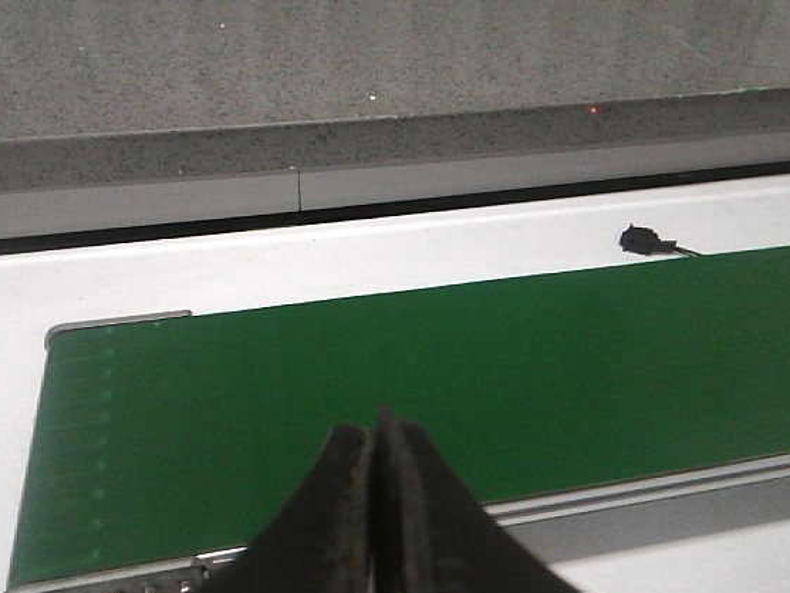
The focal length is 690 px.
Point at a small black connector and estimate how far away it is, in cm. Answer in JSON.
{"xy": [638, 241], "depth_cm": 56.6}
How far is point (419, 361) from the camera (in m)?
0.383
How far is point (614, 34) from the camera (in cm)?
65.5
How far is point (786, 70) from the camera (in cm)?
60.9
